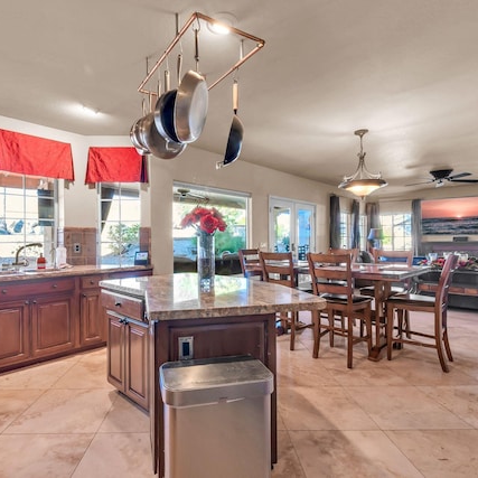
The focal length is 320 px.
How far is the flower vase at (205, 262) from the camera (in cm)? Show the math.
Edge pixels: (205, 232), (205, 294)
True span ≈ 40.0 cm
Span in the image = 294 − 232 = 62 px
Depth = focal length × true span ÷ span in the image = 320 × 40.0 ÷ 62 = 206.5 cm
